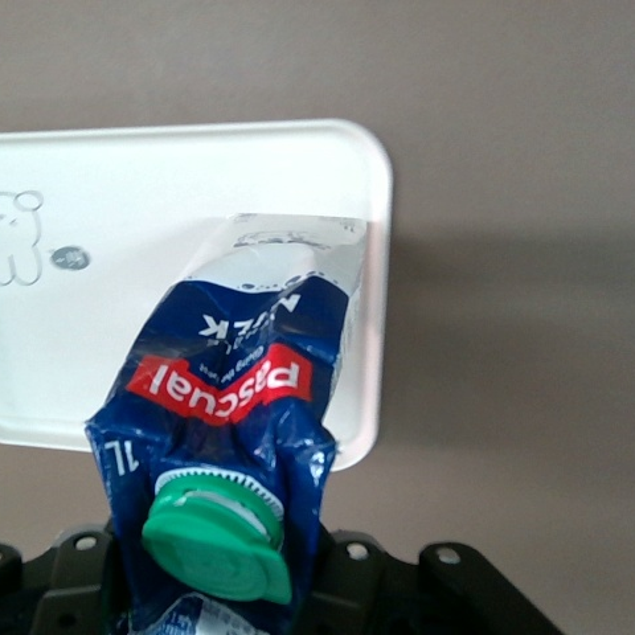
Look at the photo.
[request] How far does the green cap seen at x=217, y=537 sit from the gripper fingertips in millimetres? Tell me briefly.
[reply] Close to 61 mm.
